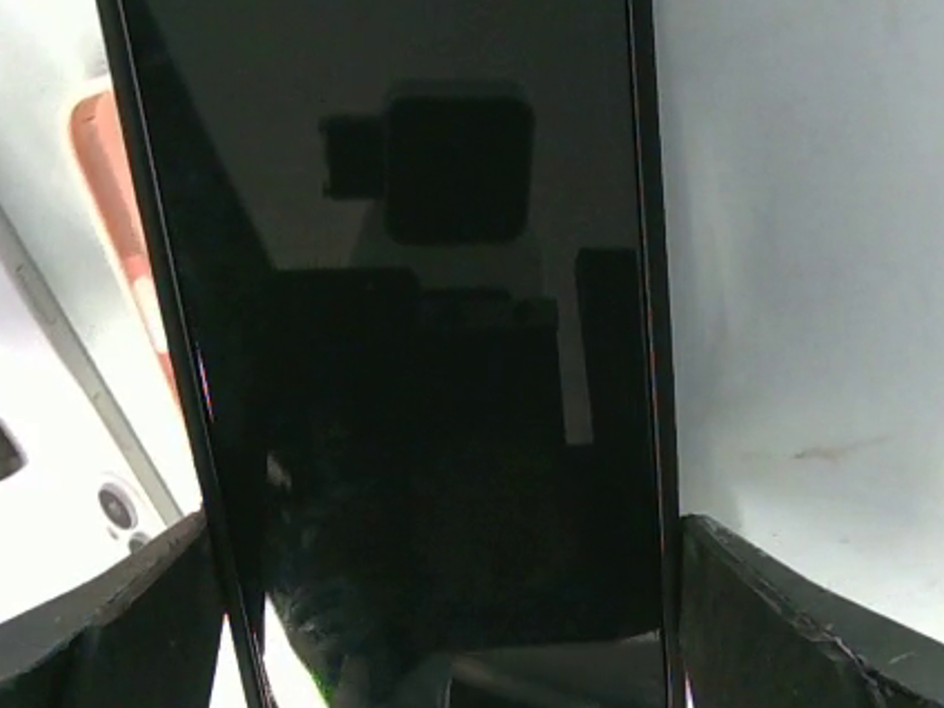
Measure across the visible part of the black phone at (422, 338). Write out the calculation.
Real size ≈ 7.4 cm
Edge pixels: (175, 355), (668, 322)
Size in pixels = √((668 - 175)² + (355 - 322)²) = 494 px
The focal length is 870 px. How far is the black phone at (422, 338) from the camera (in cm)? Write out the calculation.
Depth = focal length · real size / size in pixels = 870 · 7.4 / 494 = 13.0 cm
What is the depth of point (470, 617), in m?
0.143
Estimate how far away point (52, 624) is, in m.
0.094
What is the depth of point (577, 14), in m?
0.118
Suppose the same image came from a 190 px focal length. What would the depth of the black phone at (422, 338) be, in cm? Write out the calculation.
Depth = focal length · real size / size in pixels = 190 · 7.4 / 494 = 2.8 cm
